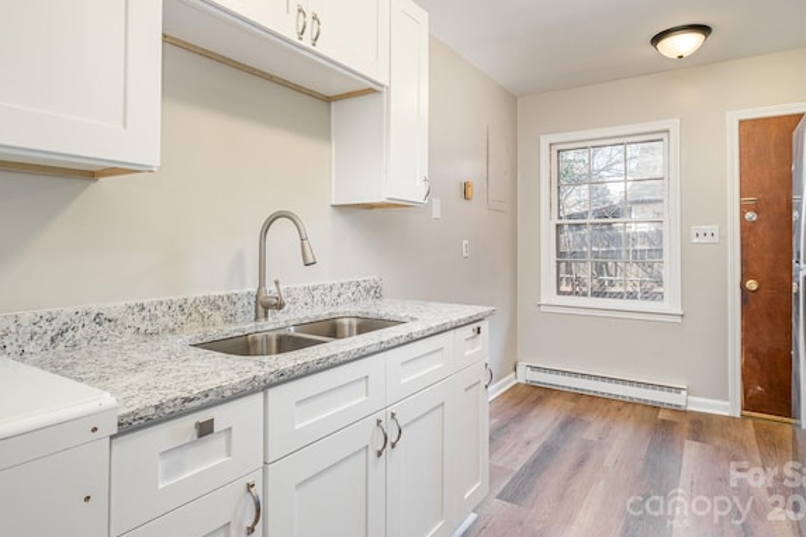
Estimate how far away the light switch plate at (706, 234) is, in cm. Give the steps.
Edges: (690, 234), (719, 234)
Physical size ≈ 20.6 cm
Size in pixels = 719 − 690 = 29 px
Focal length ≈ 460 px
Depth = focal length × physical size / size in pixels = 460 × 20.6 / 29 = 326.8 cm
